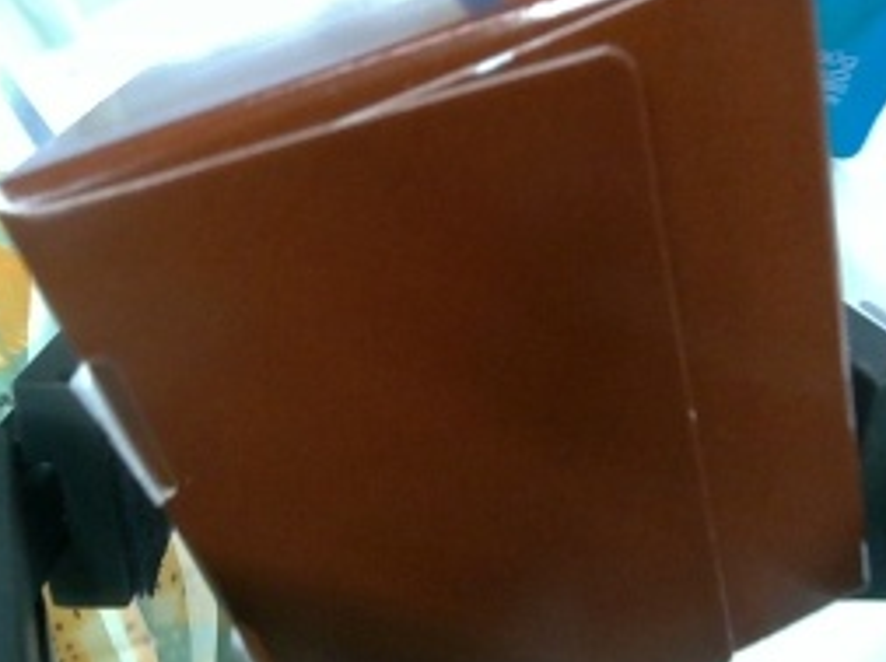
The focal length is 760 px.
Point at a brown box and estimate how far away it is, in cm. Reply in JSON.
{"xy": [453, 327], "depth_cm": 6.0}
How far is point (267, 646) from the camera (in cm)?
7.1
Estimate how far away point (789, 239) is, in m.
0.06
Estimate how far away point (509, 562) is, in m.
0.07
